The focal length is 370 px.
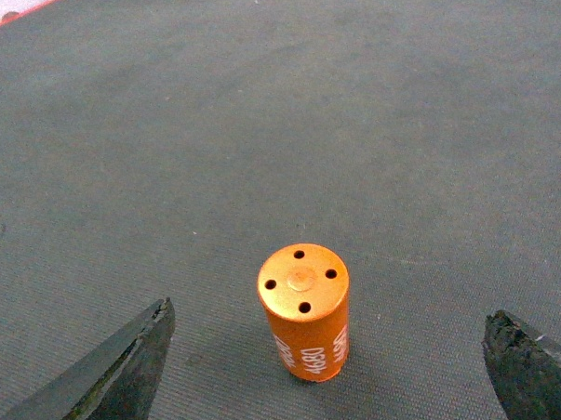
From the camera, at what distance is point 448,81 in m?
0.467

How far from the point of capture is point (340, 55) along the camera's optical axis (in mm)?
557

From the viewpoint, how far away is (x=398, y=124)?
16.10 inches

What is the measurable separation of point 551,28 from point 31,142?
736 millimetres

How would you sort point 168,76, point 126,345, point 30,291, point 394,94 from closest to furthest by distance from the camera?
point 126,345, point 30,291, point 394,94, point 168,76

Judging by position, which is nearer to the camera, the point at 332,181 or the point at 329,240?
the point at 329,240

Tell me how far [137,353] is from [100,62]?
683mm

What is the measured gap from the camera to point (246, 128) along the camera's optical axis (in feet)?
1.424

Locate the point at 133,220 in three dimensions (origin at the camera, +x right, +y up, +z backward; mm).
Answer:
(-135, -10, -342)

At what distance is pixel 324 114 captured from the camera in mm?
438

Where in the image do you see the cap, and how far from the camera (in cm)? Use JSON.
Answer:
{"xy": [305, 311], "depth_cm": 17.5}

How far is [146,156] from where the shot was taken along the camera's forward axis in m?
0.416

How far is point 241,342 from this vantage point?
0.245 meters

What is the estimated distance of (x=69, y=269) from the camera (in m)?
0.308

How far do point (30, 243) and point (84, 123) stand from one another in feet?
0.698

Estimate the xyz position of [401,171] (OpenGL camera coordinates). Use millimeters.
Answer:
(114, 36, -350)

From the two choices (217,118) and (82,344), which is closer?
(82,344)

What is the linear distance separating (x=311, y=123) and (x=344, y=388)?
296 millimetres
